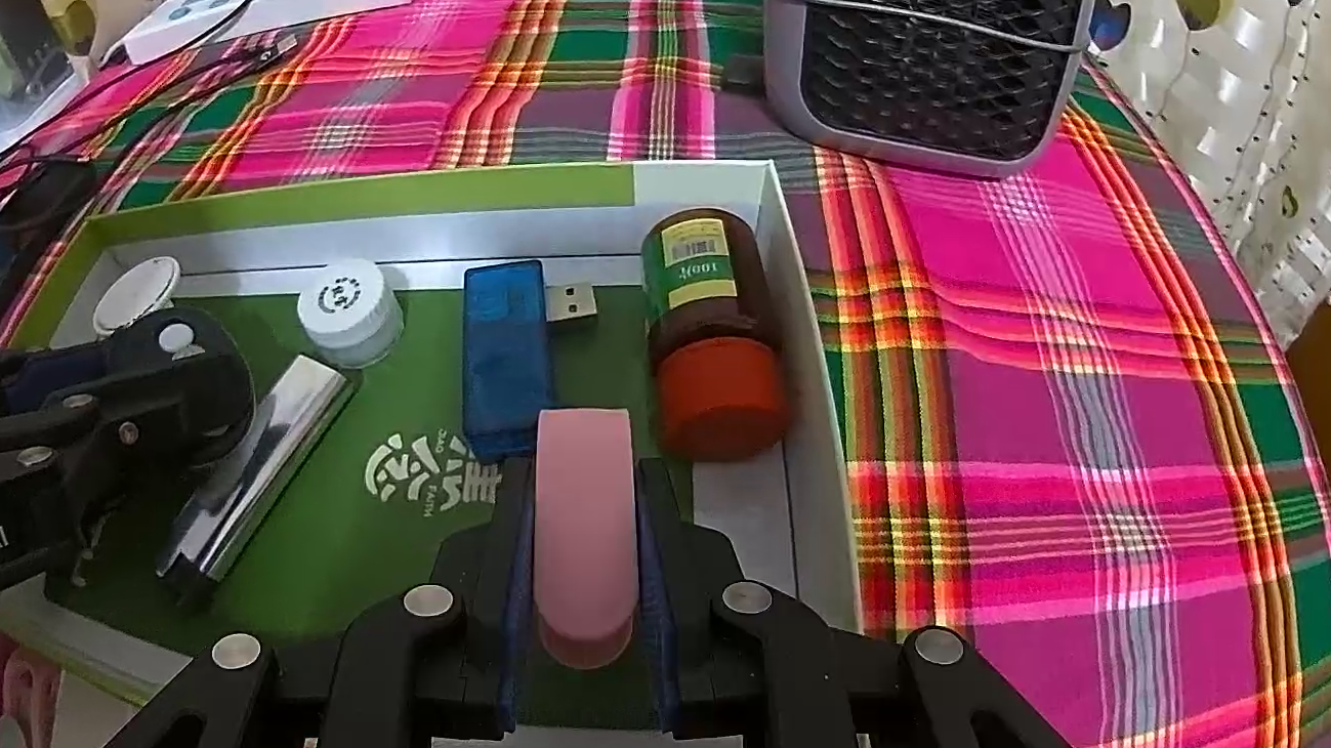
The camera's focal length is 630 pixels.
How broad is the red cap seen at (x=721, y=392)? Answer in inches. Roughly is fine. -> Roughly 1 inch
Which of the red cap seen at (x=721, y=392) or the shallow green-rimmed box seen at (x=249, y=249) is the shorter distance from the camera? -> The red cap
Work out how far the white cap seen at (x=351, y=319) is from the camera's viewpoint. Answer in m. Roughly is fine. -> Roughly 0.16 metres
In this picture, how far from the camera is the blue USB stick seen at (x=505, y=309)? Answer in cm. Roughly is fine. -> Roughly 16 centimetres
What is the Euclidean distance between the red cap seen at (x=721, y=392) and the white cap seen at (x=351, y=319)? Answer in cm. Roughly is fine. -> Roughly 10 centimetres
